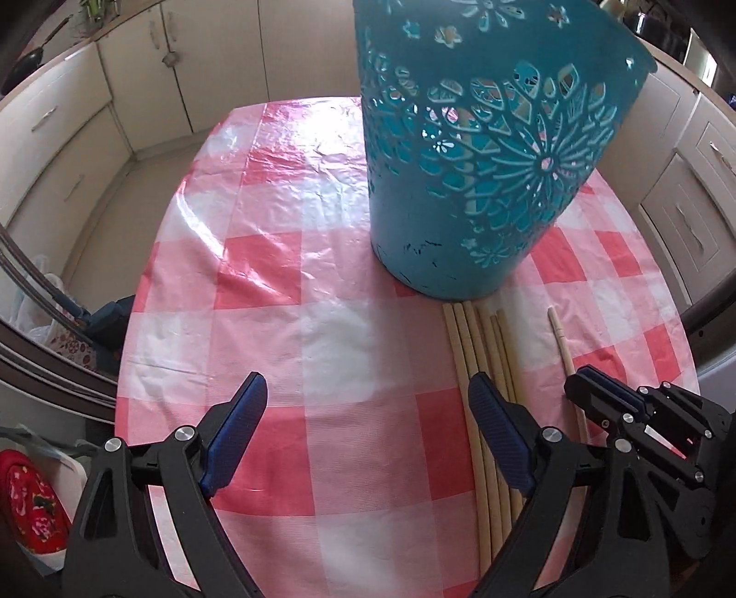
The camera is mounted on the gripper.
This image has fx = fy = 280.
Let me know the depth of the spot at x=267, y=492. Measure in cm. 11 centimeters.
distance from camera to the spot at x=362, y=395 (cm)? 13 centimeters.
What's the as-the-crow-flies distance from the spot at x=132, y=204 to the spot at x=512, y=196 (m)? 1.25 meters.
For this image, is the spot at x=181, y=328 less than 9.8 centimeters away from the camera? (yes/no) No.
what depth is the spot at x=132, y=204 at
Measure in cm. 79 centimeters.
